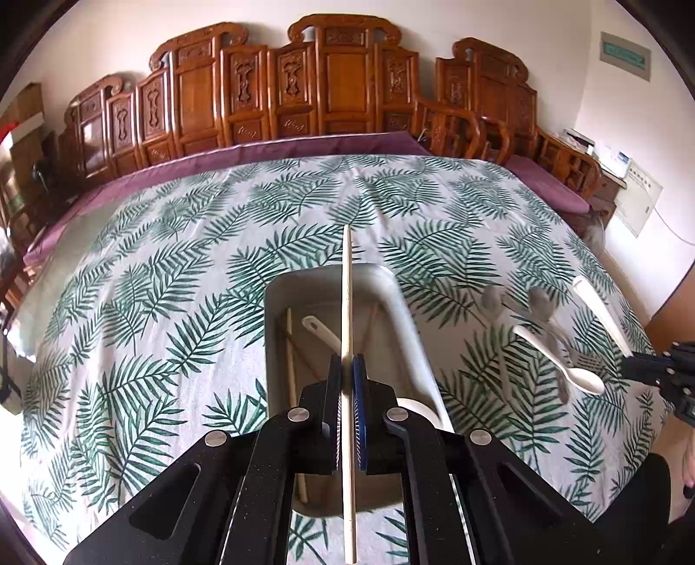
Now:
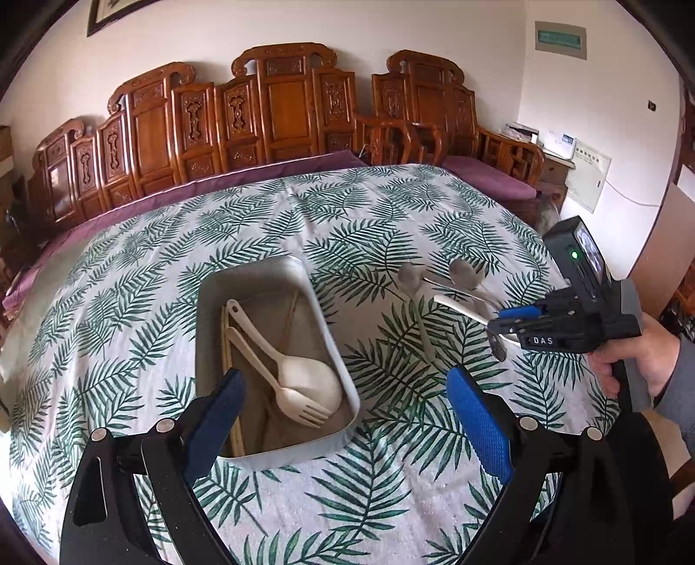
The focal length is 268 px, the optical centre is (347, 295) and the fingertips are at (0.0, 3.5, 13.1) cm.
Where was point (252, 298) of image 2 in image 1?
[323, 305]
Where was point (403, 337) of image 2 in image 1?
[484, 370]
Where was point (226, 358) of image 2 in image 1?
[291, 378]
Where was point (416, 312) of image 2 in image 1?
[497, 342]
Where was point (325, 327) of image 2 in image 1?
[419, 354]
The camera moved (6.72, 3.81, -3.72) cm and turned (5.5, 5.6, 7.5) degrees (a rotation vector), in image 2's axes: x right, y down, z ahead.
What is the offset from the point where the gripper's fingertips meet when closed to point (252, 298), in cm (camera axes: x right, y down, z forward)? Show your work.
In image 1: (323, 305)
Lens distortion: too large to triangulate
Depth by eye ~ 31.4 cm
Right of the camera ~ -11.6 cm
Down from the camera ~ 0.4 cm
From the fingertips = (right, down, depth) - fingertips = (-11.6, 0.4, 31.4) - (0.0, 3.5, 13.1) = (-11.6, -3.1, 18.3) cm
Is that point where the fingertips would close? no
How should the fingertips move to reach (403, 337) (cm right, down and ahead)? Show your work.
In image 1: (484, 370)
Lens distortion: too large to triangulate
Depth by eye ~ 28.7 cm
Right of the camera ~ 6.2 cm
Down from the camera ~ 4.6 cm
From the fingertips = (right, down, depth) - fingertips = (6.2, 4.6, 28.7) - (0.0, 3.5, 13.1) = (6.2, 1.1, 15.6) cm
Is that point where the fingertips would close? no
